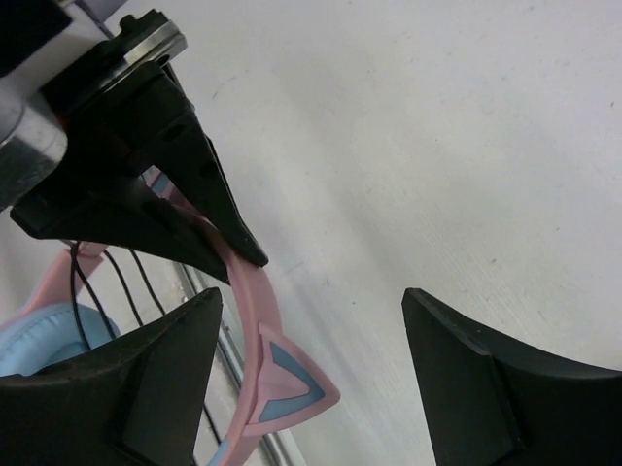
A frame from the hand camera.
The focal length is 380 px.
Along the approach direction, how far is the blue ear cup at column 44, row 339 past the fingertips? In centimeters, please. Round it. 2
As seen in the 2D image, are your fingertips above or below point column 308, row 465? above
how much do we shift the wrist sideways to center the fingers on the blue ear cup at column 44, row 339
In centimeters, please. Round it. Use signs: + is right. -16
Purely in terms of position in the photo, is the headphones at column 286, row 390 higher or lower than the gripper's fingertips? lower
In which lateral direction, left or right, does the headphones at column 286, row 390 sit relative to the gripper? left
